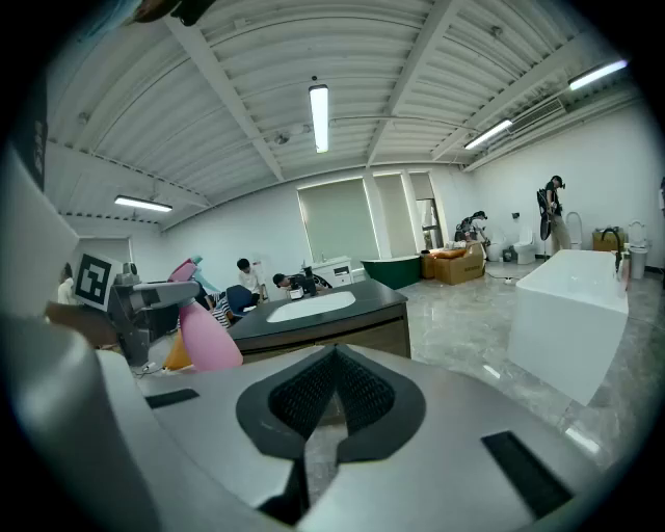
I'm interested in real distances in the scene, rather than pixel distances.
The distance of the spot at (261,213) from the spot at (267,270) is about 132 centimeters.
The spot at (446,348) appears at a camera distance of 112 centimeters.
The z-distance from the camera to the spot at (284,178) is 306 centimeters.
